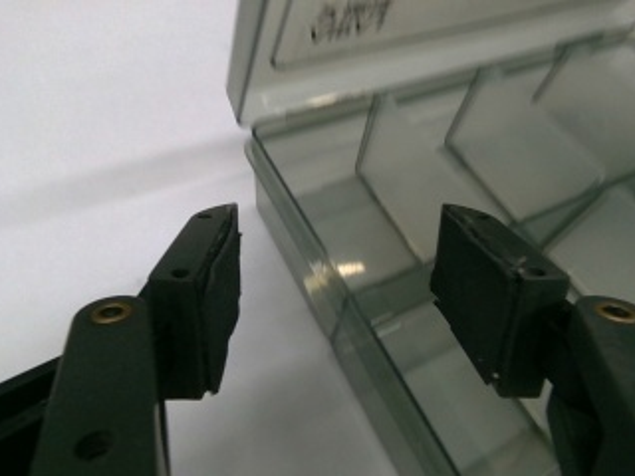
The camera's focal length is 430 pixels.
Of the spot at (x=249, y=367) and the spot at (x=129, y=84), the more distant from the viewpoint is the spot at (x=129, y=84).
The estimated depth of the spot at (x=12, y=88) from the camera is 19.2 cm.
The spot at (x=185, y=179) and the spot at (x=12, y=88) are 9.7 cm apart.
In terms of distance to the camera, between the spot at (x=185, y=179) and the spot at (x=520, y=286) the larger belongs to the spot at (x=185, y=179).
